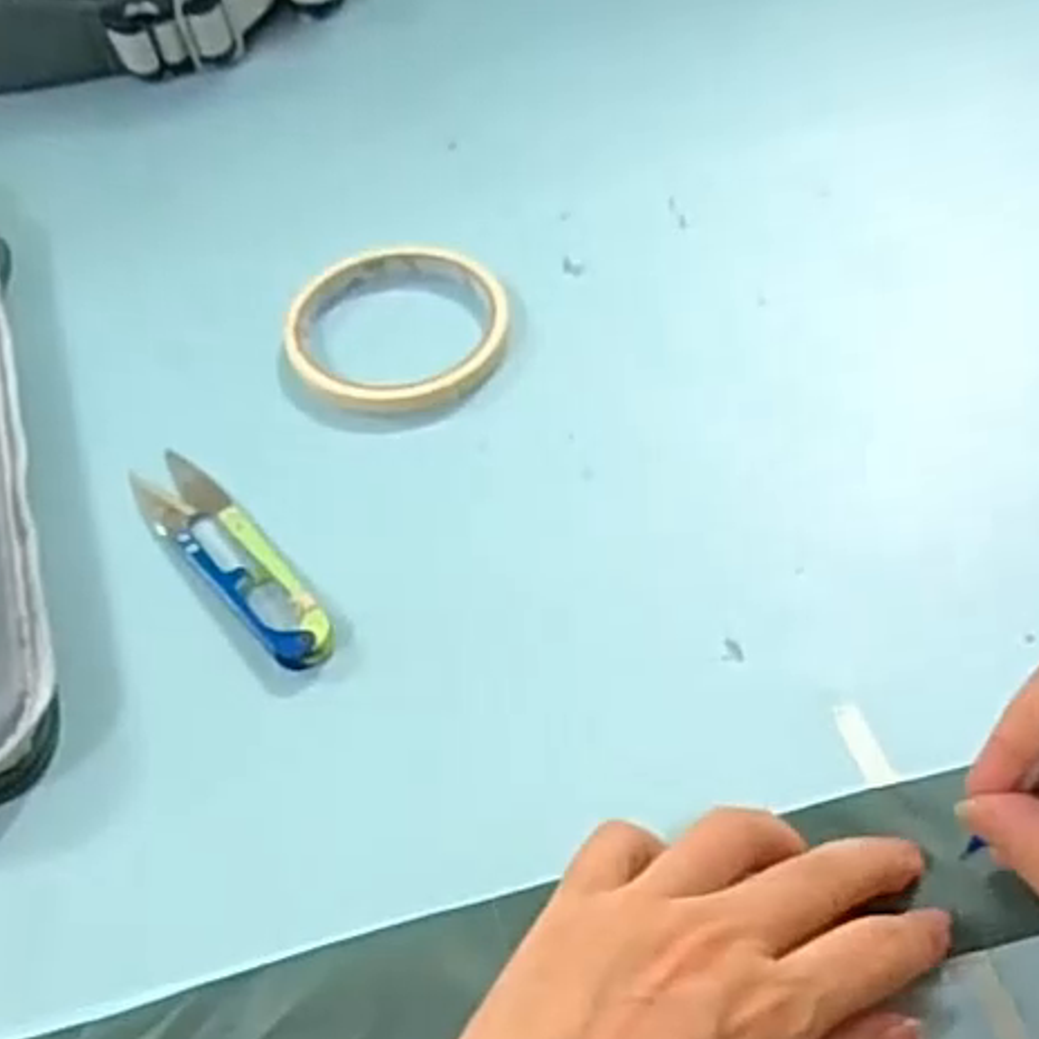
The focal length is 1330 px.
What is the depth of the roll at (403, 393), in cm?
53.4
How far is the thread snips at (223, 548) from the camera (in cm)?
47.6
